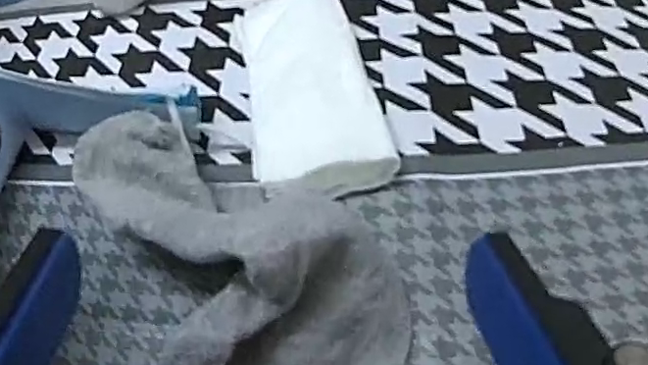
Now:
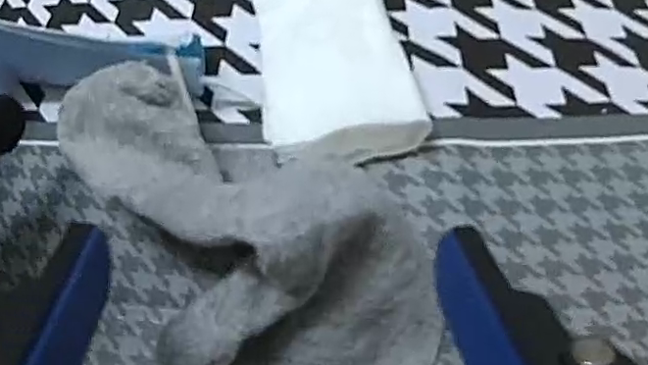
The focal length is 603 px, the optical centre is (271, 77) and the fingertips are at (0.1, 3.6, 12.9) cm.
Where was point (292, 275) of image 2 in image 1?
[275, 285]
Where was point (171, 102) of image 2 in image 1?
[171, 146]
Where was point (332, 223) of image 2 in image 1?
[308, 241]
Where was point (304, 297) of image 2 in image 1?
[286, 305]
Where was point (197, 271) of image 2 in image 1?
[196, 291]
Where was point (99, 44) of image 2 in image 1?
[105, 95]
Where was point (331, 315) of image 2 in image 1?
[311, 322]
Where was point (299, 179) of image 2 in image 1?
[283, 207]
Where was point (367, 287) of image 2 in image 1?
[341, 299]
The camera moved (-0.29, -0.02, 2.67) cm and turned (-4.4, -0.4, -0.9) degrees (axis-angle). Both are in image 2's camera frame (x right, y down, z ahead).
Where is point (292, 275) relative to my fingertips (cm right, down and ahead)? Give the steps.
In image 1: (275, 285)
Lens distortion: small
With the camera's turn undone = (275, 285) rotated by (4.4, 0.4, 0.9) degrees = (276, 235)
Disparity in y = 235 − 275 = -40 px
Pixels from centre = 235 − 77 = 158 px
Depth = (focal length × move down − pixels from centre × move ahead) ÷ disparity = (603 × (-0.02) − 158 × 2.67) ÷ (-40) = (-12.06 − 421.86) ÷ (-40) = -433.92 ÷ (-40) = 10.8 cm
Right of the camera ≈ 0.4 cm
Down from the camera ≈ 3.7 cm
Offset = (right, down, depth) − fingertips = (0.4, 3.7, 10.8) − (0.1, 3.6, 12.9) = (0.3, 0.1, -2.1) cm
Between the fingers? yes
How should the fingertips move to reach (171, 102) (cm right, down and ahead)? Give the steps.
In image 1: (171, 146)
Lens distortion: small
With the camera's turn undone = (171, 146) rotated by (4.4, 0.4, 0.9) degrees = (175, 98)
Disparity in x = 175 − 171 = 4 px, too small to triangulate
Estimated depth ≈ 17.8 cm
Right of the camera = (x − centre x) × depth ÷ focal length = (171 − 271) × 17.8 ÷ 603 = -3.0 cm
Down from the camera = (y − centre y) × depth ÷ focal length = (102 − 77) × 17.8 ÷ 603 = 0.7 cm
Offset = (right, down, depth) − fingertips = (-3.0, 0.7, 17.8) − (0.1, 3.6, 12.9) = (-3.1, -2.9, 4.9) cm
Between the fingers? no
